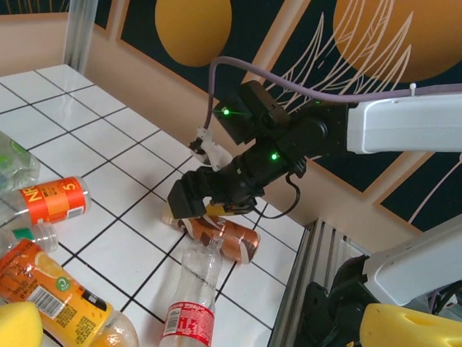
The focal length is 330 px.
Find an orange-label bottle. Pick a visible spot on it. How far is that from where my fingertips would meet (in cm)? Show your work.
Where the fingertips would meet: at (201, 319), depth ≈ 9.4 cm
Orange-label bottle: at (25, 276), depth ≈ 32.0 cm
Ahead = object depth - fingertip depth = 32.0 - 9.4 = 22.6 cm
Right of the fingertips ≈ -17.1 cm
Down from the fingertips ≈ 4.1 cm
Total distance = sqrt(ahead^2 + right^2 + down^2) = sqrt(22.6^2 + (-17.1)^2 + 4.1^2) = 28.6 cm
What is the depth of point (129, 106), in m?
0.841
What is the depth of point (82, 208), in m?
0.463
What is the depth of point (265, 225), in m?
0.673
